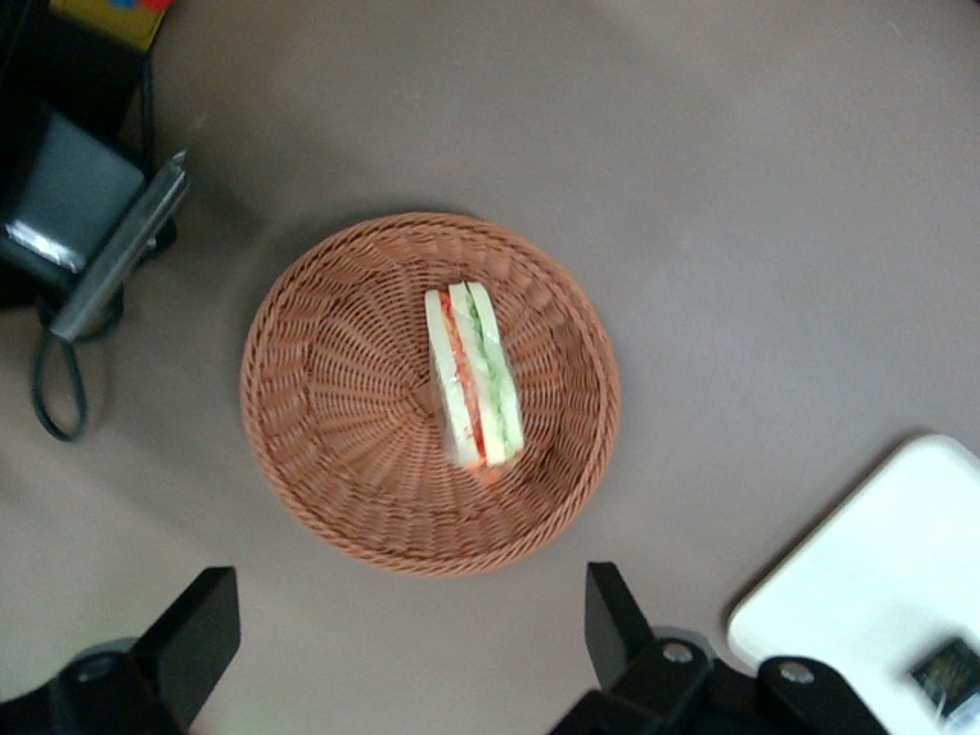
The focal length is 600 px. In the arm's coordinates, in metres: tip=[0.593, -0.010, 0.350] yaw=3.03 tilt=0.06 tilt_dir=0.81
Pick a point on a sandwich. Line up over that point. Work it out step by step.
Sandwich: at (473, 375)
Going straight down, the gripper lands at: (487, 373)
Gap right in the picture ≈ -0.009 m
Gap up in the picture ≈ -0.001 m
Picture right, in the arm's axes = (cos(yaw), sin(yaw)) = (cos(3.03), sin(3.03)) = (-0.994, 0.111)
Picture up, in the arm's axes = (-sin(yaw), cos(yaw)) = (-0.111, -0.994)
Move = gap right × picture right + gap up × picture up = -0.009 × (-0.994, 0.111) + (-0.001) × (-0.111, -0.994) = (0.009, 0.000) m
New position = tip + move = (0.593, -0.010) + (0.009, 0.000) = (0.602, -0.010) m
Length of the move = √(0.009² + 0.000²) = 0.009 m
Already lined up (within 0.02 m)? 0.009 < 0.02, so yes
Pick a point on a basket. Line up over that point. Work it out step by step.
Basket: at (322, 443)
Going straight down, the gripper lands at: (487, 373)
Gap right in the picture ≈ -0.147 m
Gap up in the picture ≈ -0.079 m
Picture right, in the arm's axes = (cos(yaw), sin(yaw)) = (cos(3.03), sin(3.03)) = (-0.994, 0.111)
Picture up, in the arm's axes = (-sin(yaw), cos(yaw)) = (-0.111, -0.994)
Move = gap right × picture right + gap up × picture up = -0.147 × (-0.994, 0.111) + (-0.079) × (-0.111, -0.994) = (0.155, 0.062) m
New position = tip + move = (0.593, -0.010) + (0.155, 0.062) = (0.748, 0.052) m
Length of the move = √(0.155² + 0.062²) = 0.167 m
Already lined up (within 0.02 m)? 0.167 ≥ 0.02, so no
